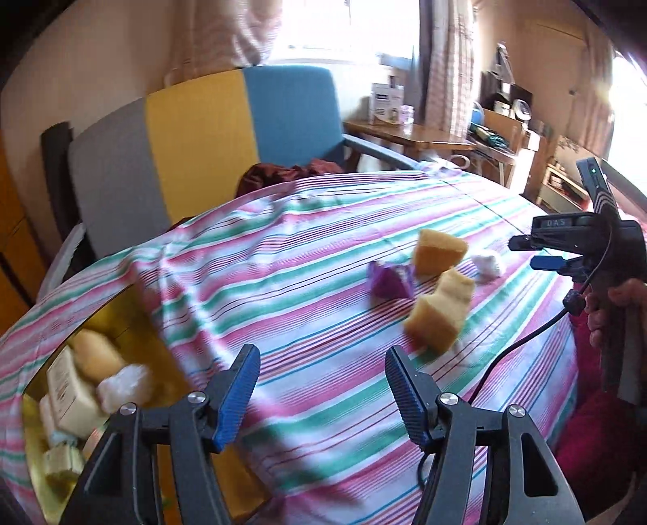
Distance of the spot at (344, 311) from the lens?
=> 27.4 cm
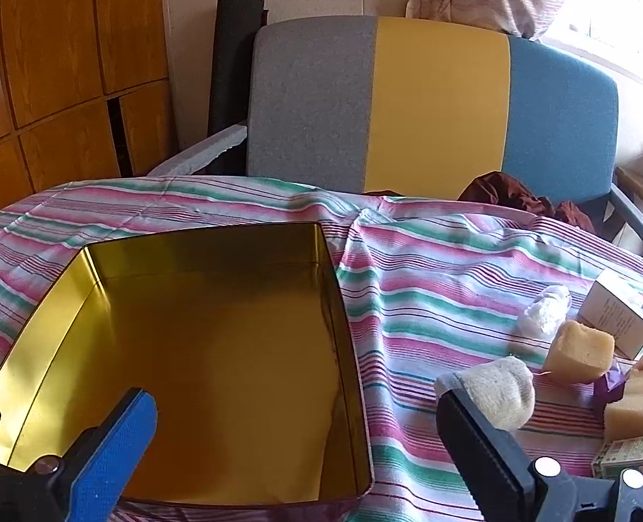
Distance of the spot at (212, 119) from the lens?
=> 112.7 cm
